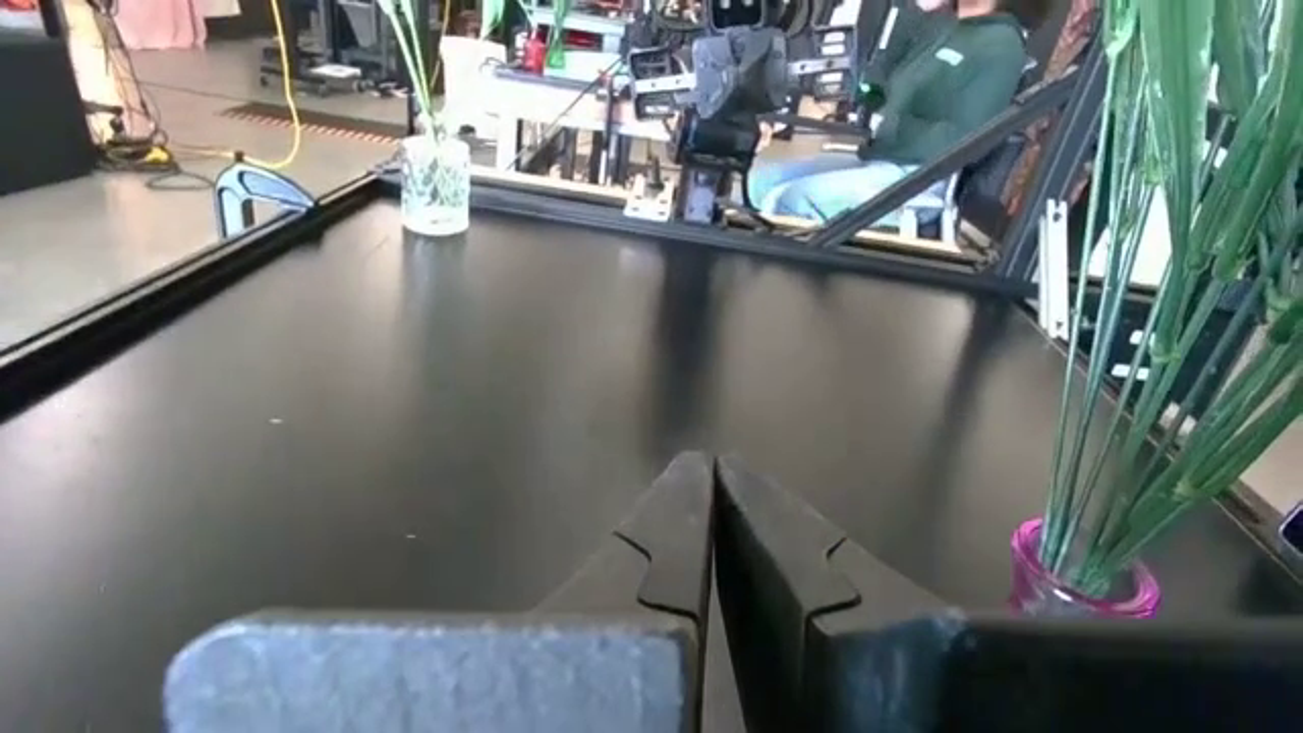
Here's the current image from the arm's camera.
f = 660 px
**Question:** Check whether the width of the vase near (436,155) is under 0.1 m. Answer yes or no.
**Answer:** Yes

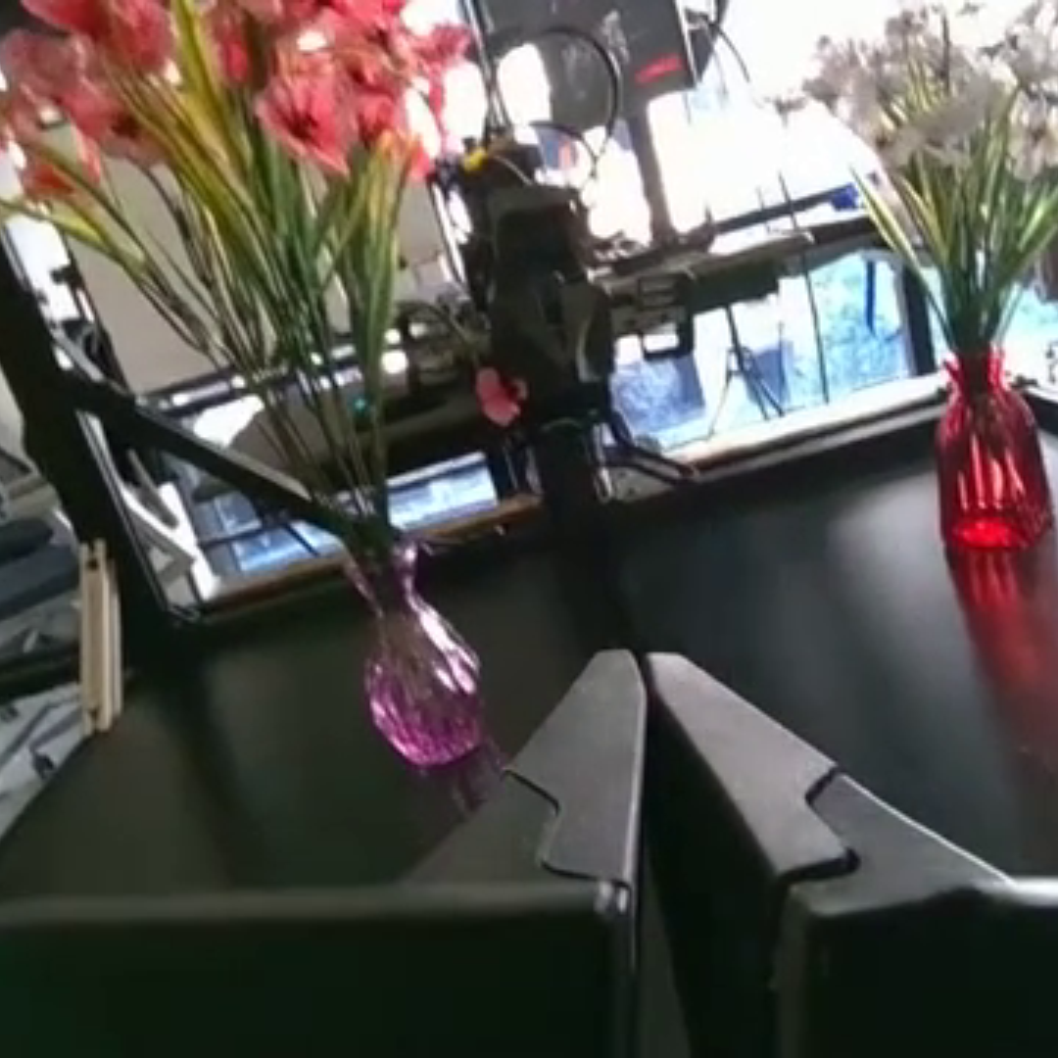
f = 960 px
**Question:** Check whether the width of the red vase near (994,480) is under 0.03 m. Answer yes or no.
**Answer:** No

